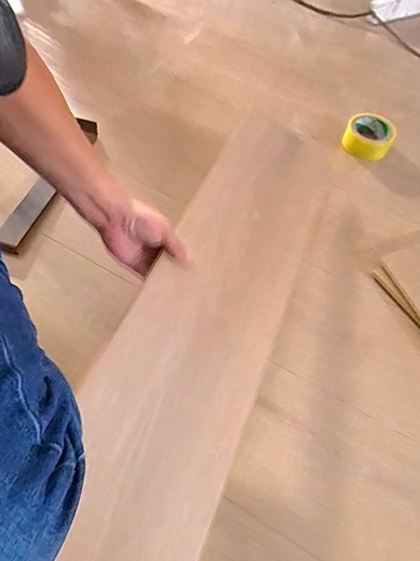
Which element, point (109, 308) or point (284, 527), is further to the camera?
point (109, 308)

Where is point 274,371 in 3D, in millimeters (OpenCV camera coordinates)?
(101, 143, 642)

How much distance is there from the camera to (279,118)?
90.0cm

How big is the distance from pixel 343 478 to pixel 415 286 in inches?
14.32

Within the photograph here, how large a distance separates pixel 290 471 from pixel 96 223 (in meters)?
0.43

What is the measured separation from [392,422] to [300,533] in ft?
0.70

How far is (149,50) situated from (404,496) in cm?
118.5

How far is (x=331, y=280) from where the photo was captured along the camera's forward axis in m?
0.76

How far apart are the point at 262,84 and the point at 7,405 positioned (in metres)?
0.98

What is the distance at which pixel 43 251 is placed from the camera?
74.7 centimetres

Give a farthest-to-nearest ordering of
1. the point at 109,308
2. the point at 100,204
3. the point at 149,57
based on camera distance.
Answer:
the point at 149,57 → the point at 109,308 → the point at 100,204

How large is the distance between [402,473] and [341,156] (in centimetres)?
67.0

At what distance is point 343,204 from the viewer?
852 millimetres

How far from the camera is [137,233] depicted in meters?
0.55

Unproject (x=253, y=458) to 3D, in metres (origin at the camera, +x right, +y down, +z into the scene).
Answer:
(0.061, 0.253, 0.580)

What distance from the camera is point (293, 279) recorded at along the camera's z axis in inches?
30.16

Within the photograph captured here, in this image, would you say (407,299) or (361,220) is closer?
(407,299)

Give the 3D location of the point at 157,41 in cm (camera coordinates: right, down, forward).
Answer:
(-14.4, -65.8, 112.3)

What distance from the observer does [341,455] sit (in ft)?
1.93

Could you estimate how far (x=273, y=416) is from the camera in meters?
0.61

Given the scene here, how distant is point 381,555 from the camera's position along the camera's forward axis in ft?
1.72

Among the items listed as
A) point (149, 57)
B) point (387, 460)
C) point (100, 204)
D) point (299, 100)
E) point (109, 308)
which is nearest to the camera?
point (100, 204)

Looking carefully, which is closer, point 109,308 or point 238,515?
point 238,515
